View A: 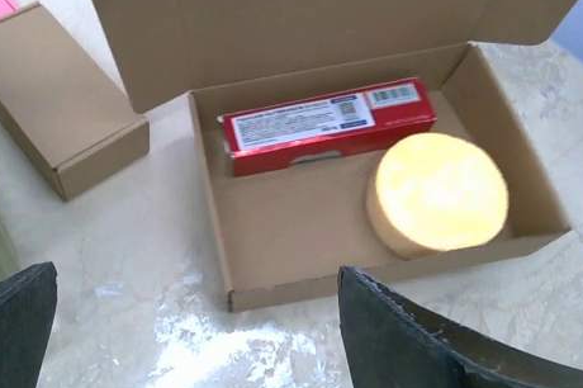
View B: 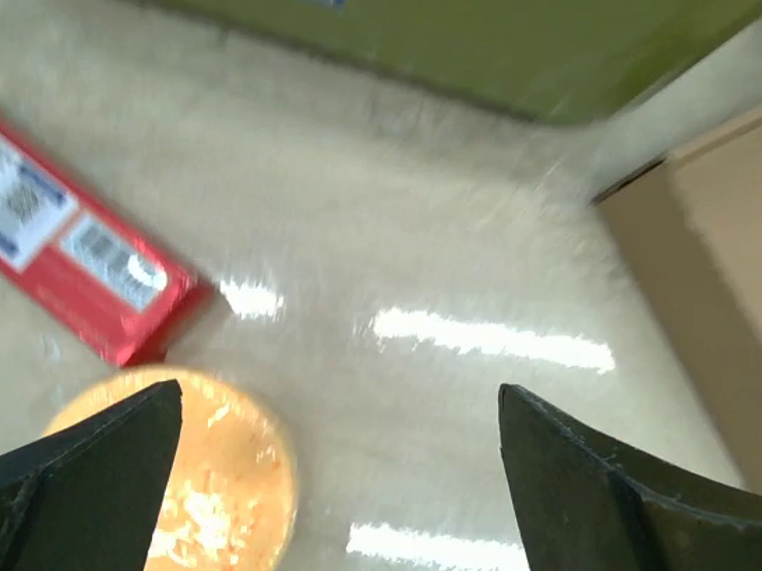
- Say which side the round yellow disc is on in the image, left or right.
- Left
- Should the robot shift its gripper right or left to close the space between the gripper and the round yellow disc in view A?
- Right
